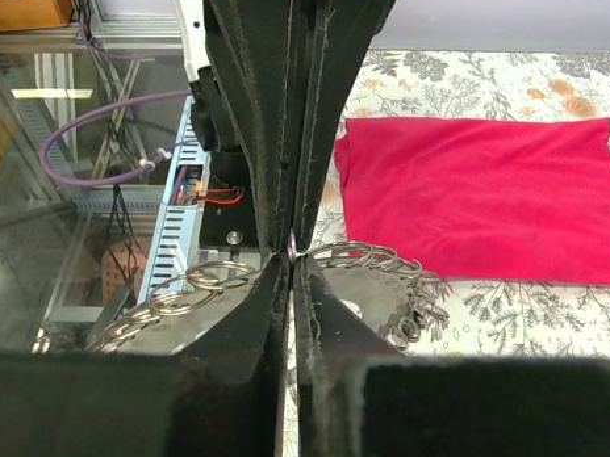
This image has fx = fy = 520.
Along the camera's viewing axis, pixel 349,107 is 62.8 cm out.
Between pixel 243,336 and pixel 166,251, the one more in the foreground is pixel 243,336.
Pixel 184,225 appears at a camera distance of 52.4 cm.
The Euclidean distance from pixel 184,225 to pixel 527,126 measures 40.4 cm.
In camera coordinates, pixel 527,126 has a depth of 59.3 cm.
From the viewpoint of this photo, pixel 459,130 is 58.5 cm away.
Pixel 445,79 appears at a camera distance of 65.8 cm.
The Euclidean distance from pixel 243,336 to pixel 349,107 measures 56.9 cm.
